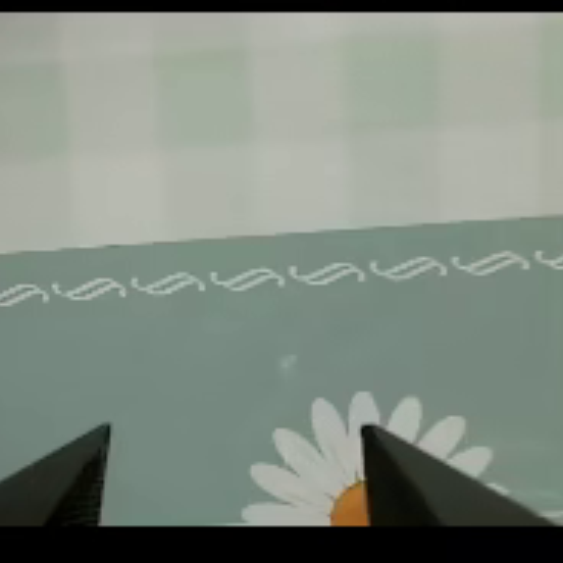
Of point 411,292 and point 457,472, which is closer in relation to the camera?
point 457,472

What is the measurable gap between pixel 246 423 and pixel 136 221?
10.3cm

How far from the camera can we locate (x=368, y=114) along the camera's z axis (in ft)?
0.997

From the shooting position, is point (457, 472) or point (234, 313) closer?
point (457, 472)

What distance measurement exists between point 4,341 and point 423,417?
0.191 meters

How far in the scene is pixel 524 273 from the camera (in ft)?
1.018

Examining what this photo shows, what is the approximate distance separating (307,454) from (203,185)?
12.8cm

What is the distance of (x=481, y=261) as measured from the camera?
1.016 ft

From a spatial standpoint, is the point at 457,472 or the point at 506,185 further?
the point at 506,185

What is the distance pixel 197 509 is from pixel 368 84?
20.2 centimetres

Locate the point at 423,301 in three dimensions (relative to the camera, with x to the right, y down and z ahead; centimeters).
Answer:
(6.2, 0.9, 31.0)

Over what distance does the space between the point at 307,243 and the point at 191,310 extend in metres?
0.059

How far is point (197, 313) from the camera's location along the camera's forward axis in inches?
12.17

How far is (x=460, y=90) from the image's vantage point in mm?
304

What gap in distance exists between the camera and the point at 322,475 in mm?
315

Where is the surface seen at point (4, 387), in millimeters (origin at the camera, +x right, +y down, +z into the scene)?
(-126, 48, 310)

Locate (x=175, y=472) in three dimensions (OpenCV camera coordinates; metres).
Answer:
(-0.048, 0.087, 0.314)

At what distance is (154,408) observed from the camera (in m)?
0.312

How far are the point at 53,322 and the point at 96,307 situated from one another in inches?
0.82

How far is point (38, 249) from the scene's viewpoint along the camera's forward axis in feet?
1.002

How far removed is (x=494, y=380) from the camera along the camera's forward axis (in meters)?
0.313
